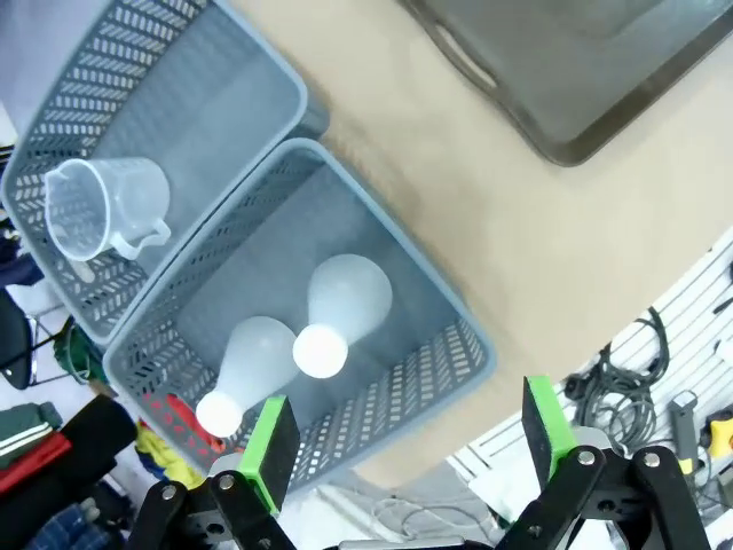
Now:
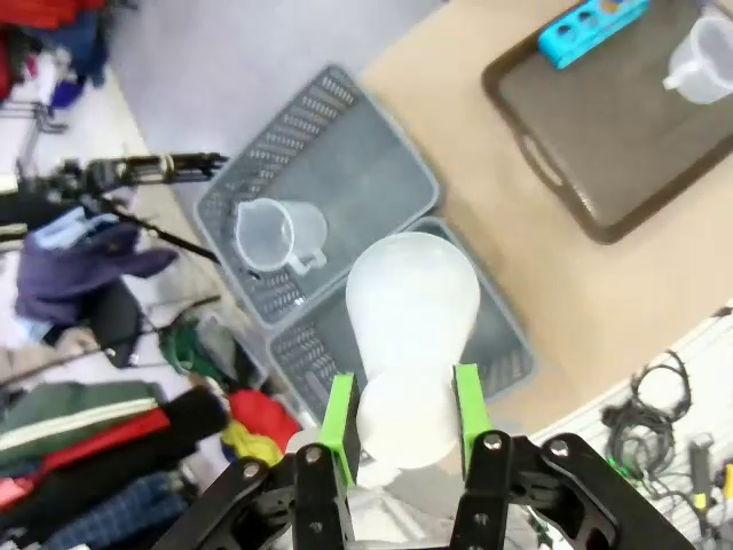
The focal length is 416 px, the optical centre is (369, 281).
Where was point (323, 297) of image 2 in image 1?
[156, 290]
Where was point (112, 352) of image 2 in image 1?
[9, 372]
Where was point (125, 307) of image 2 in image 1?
[13, 321]
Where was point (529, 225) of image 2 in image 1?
[454, 147]
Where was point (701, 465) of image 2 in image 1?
[686, 428]
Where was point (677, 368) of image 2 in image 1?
[650, 320]
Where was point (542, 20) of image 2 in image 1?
out of view
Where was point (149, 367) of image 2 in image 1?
[48, 382]
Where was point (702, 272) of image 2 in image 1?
[690, 199]
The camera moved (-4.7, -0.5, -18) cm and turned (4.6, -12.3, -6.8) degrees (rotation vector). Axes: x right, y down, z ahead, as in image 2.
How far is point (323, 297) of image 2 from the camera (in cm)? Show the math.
Match in image 1: (156, 290)
Lens distortion: too large to triangulate
Depth: about 52.6 cm
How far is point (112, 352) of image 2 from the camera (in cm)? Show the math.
Match in image 1: (9, 372)
Lens distortion: too large to triangulate
Depth: about 172.8 cm
